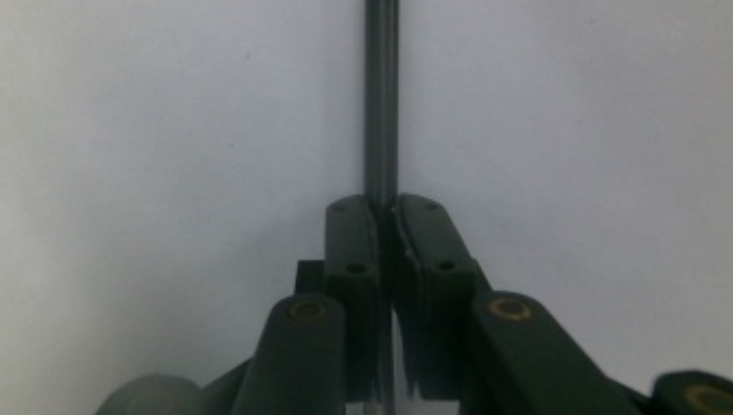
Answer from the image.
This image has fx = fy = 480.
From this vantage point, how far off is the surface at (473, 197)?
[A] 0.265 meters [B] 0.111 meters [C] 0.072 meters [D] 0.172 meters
B
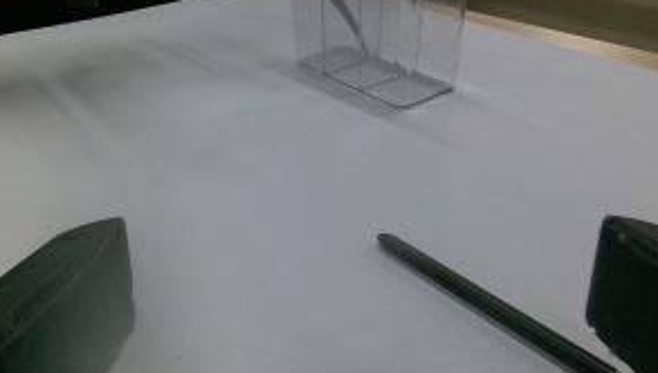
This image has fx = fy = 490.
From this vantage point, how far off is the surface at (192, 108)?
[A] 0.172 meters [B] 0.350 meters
B
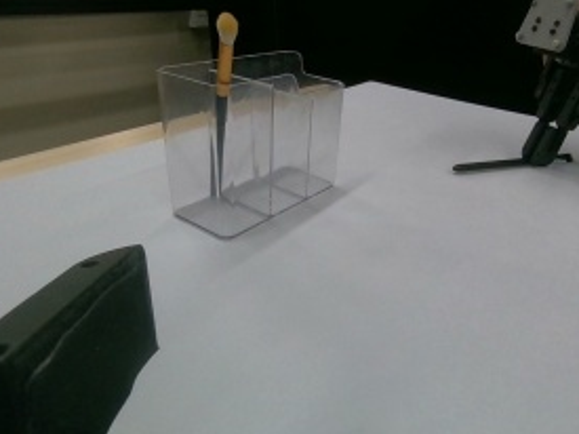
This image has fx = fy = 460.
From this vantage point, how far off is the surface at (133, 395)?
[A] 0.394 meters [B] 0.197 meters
B
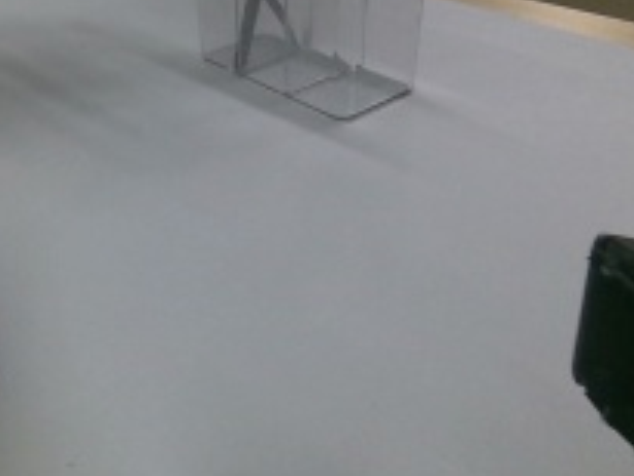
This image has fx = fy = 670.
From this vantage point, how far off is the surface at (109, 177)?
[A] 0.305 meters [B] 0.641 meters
A
